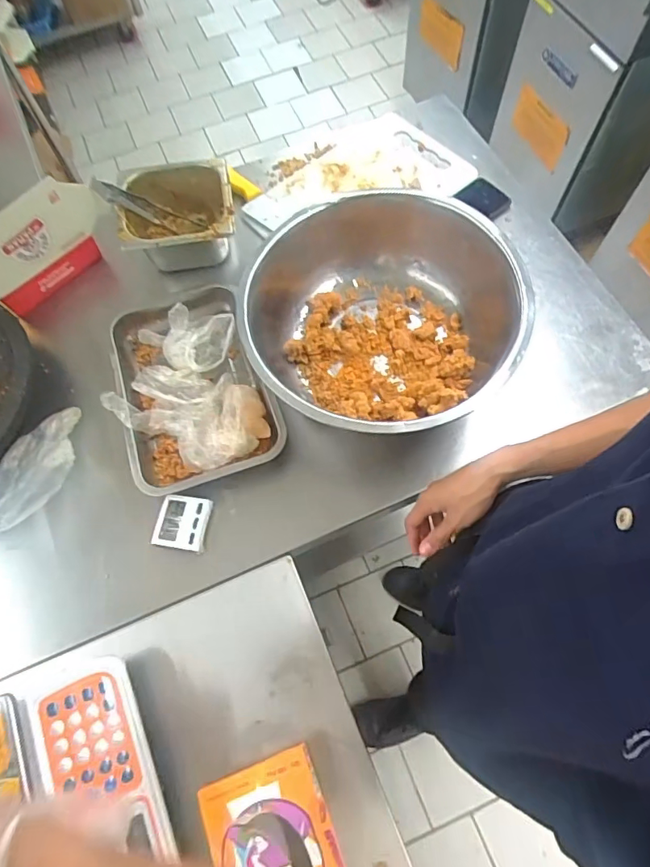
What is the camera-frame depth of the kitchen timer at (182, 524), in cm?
66.0
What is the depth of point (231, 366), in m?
0.699
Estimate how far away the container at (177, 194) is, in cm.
80.9
